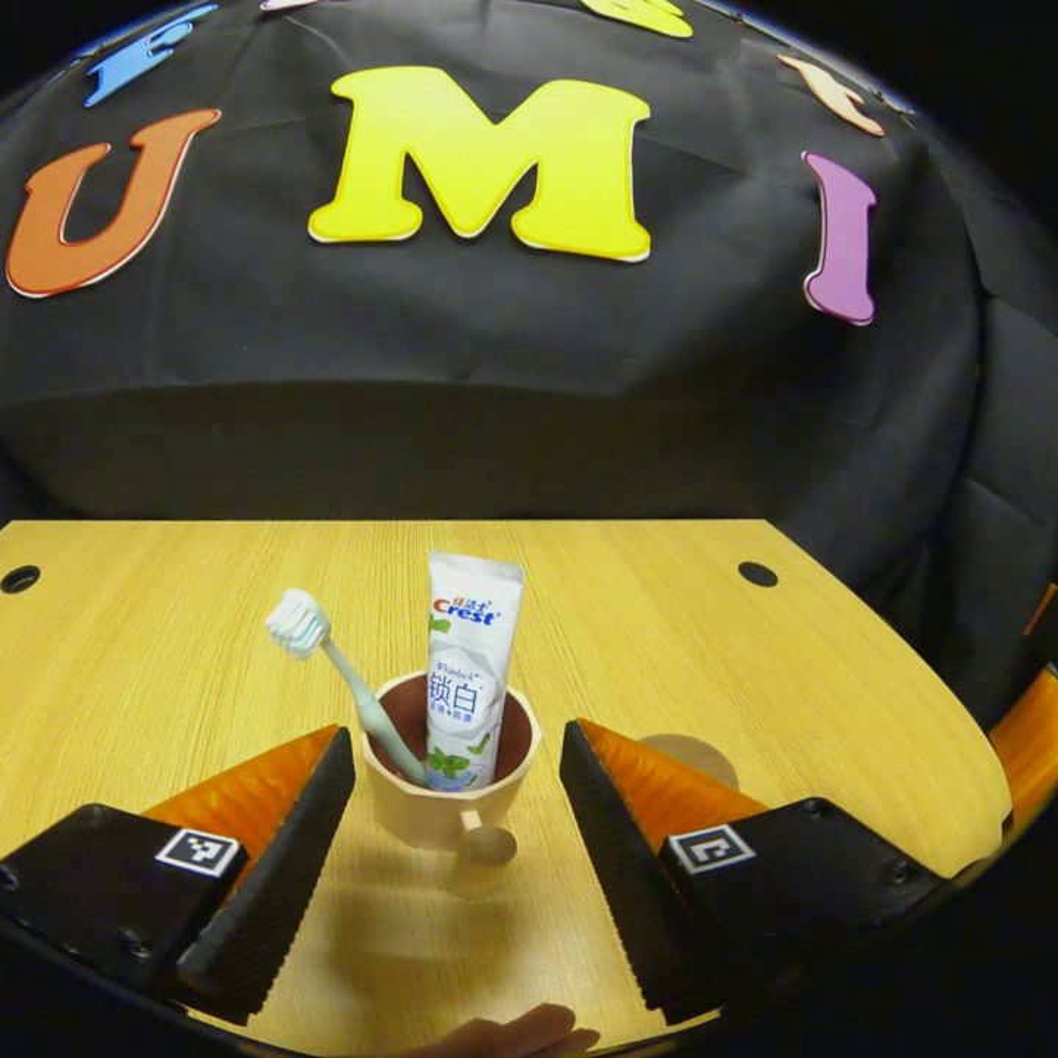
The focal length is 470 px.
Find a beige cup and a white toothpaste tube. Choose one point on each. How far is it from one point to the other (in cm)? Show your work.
Beige cup: pixel (434, 820), depth ≈ 15.1 cm
White toothpaste tube: pixel (473, 692), depth ≈ 14.8 cm
Offset across the image ≈ 6.7 cm
Depth offset = 15.1 − 14.8 = 0.3 cm
Total distance = √(offset across the image² + depth offset²) = √(6.7² + 0.3²) = 6.7 cm
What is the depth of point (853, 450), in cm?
45.2
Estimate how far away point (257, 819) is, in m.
0.082
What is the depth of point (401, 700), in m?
0.183
